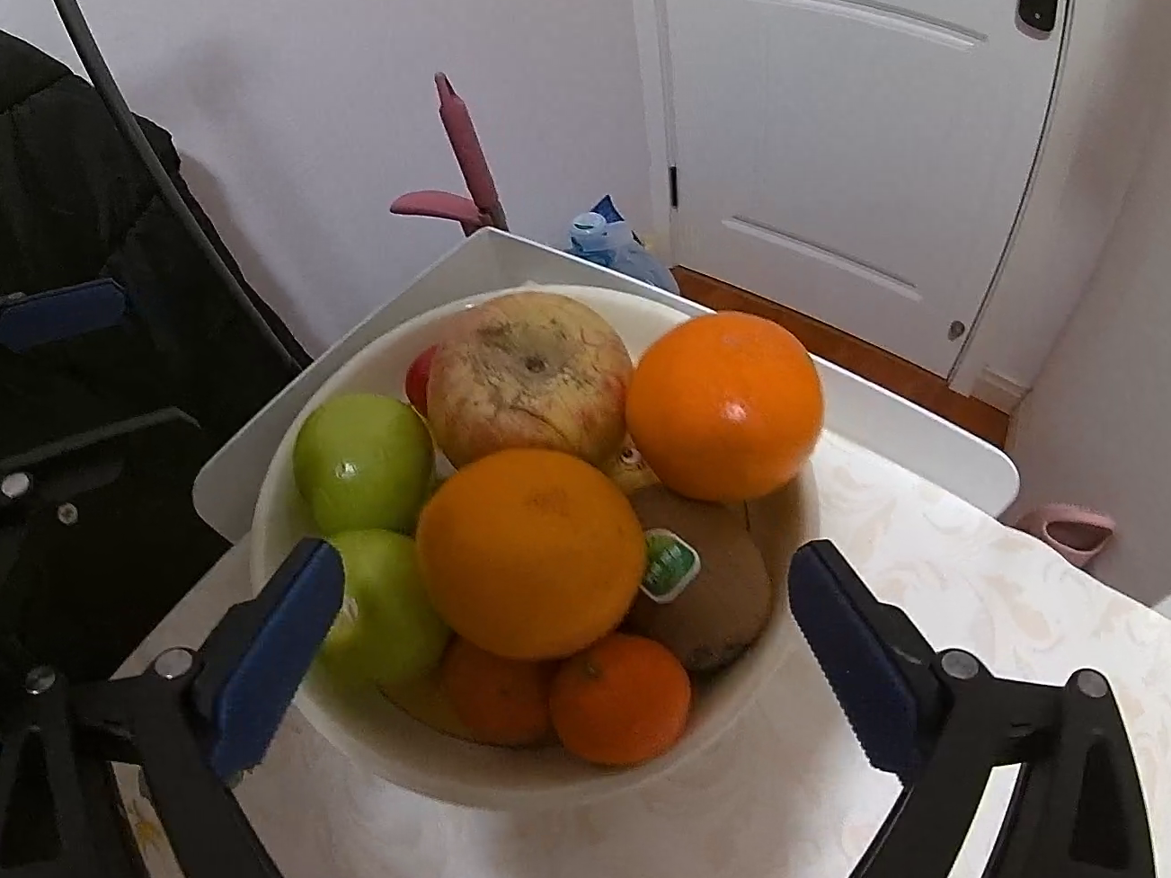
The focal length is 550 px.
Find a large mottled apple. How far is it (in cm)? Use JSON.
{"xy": [530, 378], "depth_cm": 16.8}
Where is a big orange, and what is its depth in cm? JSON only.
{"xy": [530, 554], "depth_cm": 12.2}
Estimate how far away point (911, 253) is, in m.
0.928
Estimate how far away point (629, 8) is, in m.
0.911
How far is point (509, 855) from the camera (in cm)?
12.9
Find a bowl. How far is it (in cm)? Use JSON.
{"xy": [272, 498], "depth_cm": 18.9}
